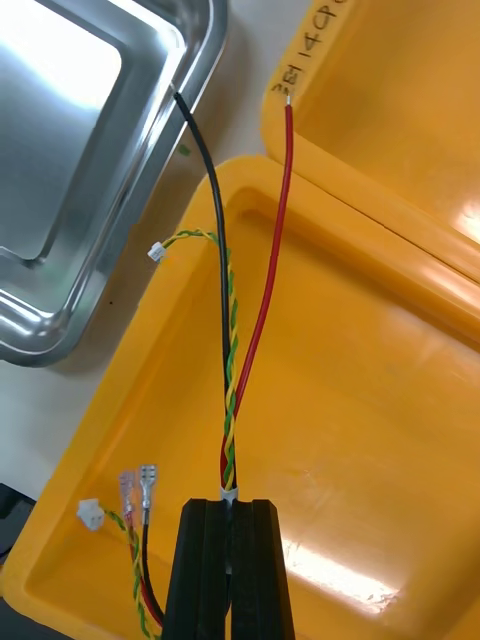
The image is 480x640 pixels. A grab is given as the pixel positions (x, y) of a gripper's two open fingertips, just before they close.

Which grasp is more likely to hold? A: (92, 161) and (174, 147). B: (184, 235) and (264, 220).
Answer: B

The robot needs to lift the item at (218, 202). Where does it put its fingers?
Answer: [[191, 205], [246, 191]]

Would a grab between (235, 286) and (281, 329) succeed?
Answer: Yes

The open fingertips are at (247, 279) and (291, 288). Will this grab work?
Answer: No

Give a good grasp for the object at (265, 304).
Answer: [[237, 300], [289, 306]]

